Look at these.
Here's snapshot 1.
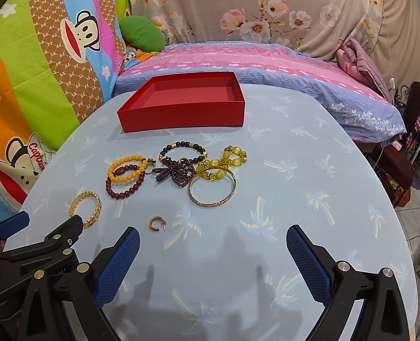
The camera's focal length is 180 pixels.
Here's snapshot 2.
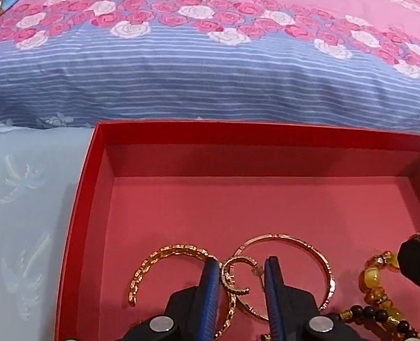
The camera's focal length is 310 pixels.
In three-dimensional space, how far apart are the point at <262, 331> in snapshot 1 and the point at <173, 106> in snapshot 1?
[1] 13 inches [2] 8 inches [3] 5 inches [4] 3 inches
1
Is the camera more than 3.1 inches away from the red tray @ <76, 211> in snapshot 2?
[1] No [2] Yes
2
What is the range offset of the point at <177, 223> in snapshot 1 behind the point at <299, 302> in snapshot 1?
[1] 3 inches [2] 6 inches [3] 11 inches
1
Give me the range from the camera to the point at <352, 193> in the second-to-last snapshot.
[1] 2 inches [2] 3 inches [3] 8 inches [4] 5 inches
3
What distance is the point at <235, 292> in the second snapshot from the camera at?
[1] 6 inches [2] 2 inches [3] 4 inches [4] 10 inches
1
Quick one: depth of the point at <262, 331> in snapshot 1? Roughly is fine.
4 inches
